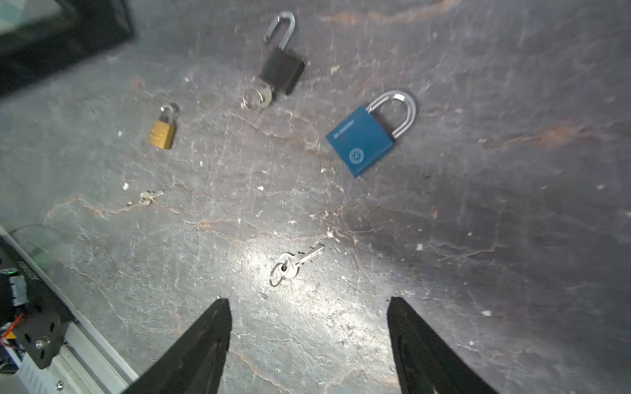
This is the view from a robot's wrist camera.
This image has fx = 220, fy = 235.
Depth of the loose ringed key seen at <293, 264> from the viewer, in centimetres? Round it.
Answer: 18 cm
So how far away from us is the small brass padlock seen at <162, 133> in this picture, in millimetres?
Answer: 225 mm
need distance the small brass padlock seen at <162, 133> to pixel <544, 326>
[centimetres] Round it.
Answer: 33 cm
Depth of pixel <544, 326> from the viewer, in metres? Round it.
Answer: 0.13 m
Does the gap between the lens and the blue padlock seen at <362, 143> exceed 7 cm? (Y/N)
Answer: Y
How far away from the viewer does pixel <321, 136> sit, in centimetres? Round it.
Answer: 18 cm
